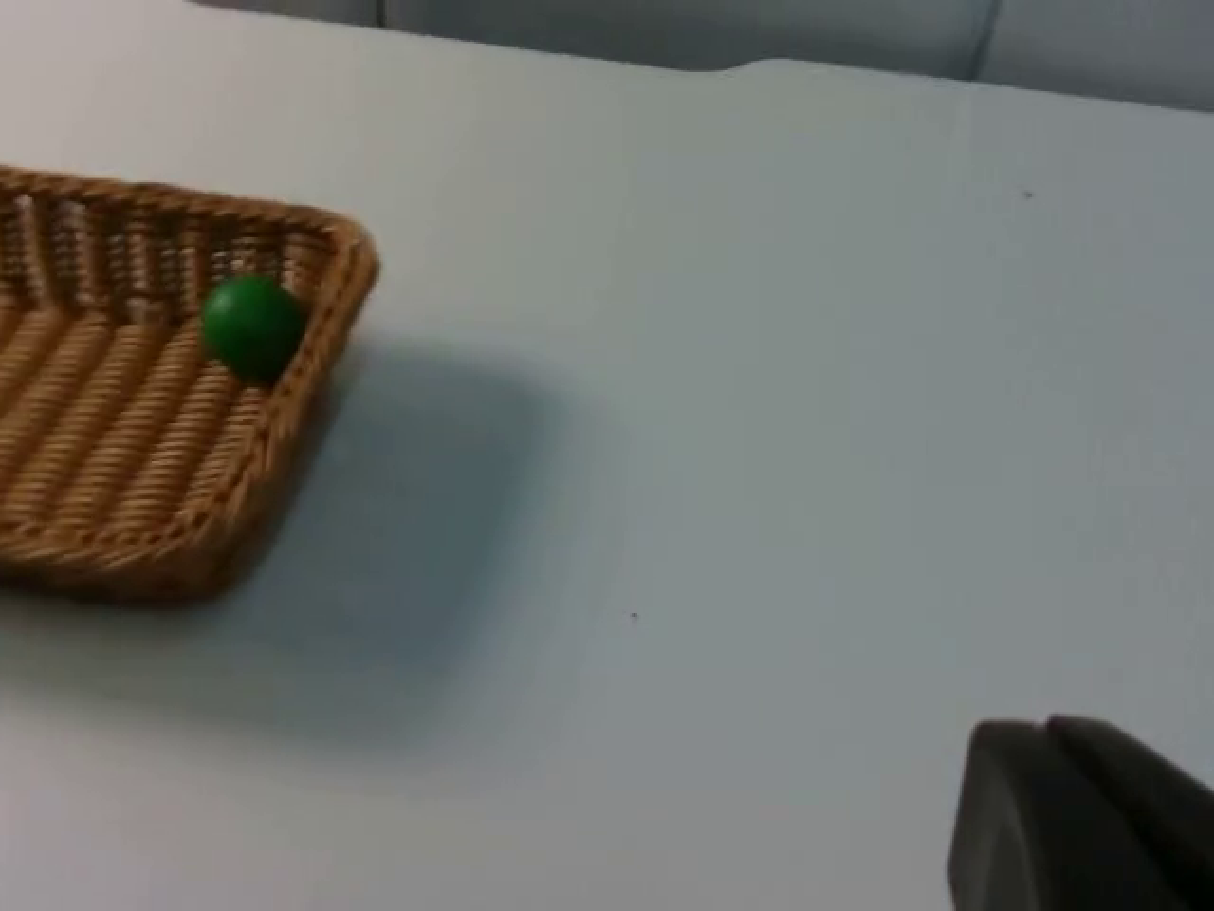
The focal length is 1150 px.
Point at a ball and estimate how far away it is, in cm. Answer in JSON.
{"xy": [251, 327], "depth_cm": 49.5}
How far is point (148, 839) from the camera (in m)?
0.398
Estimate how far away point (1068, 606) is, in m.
0.475
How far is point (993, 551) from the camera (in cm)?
49.2
